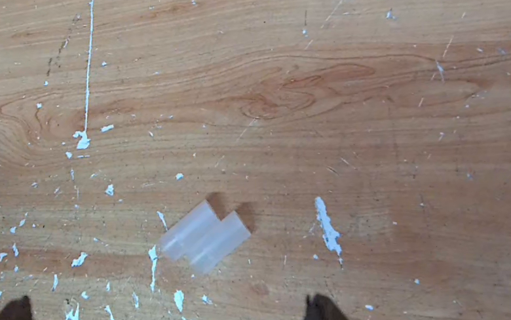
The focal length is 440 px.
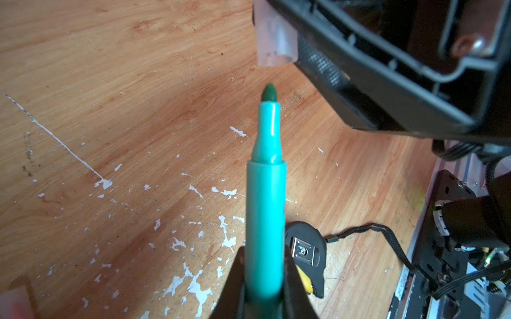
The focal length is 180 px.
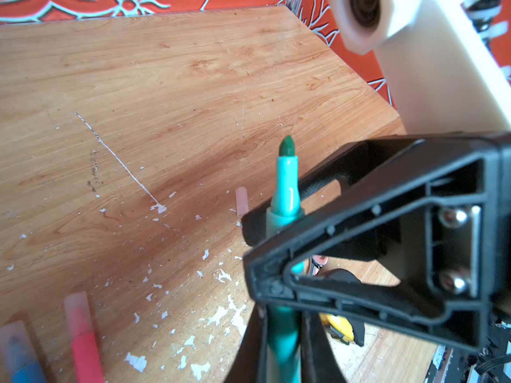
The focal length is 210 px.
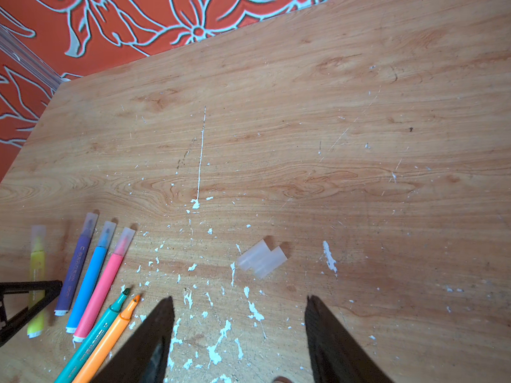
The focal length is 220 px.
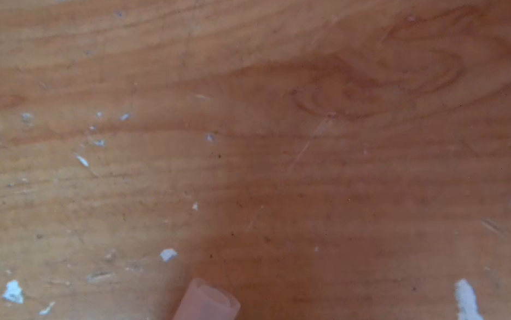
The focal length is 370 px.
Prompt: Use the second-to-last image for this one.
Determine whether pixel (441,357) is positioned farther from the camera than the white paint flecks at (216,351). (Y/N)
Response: N

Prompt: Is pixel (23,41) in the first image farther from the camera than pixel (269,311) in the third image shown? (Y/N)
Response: Y

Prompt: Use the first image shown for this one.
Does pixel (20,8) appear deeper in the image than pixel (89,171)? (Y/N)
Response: Y

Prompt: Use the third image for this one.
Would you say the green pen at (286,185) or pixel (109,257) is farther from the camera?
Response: Pixel (109,257)

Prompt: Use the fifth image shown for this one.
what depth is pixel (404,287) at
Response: 10.6 centimetres

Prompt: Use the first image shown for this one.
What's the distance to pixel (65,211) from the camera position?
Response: 29.6 centimetres

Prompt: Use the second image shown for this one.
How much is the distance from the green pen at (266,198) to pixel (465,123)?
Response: 7.5 centimetres

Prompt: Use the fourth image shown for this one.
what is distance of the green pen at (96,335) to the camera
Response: 24.2 centimetres

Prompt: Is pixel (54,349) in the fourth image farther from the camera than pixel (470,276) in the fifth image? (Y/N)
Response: Y

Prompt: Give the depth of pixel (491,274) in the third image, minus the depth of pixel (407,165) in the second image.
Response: -26.7 centimetres

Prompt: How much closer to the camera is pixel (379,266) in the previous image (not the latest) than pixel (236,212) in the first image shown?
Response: 6.3 centimetres

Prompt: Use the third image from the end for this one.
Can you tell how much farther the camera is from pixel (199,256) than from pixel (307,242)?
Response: 18.8 centimetres

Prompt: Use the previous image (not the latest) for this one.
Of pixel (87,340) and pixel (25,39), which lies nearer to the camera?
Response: Pixel (87,340)

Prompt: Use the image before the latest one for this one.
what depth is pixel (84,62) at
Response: 56.0 centimetres

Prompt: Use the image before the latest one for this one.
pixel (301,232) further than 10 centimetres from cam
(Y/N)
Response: Y

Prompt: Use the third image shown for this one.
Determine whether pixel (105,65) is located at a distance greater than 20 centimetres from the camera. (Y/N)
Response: Y

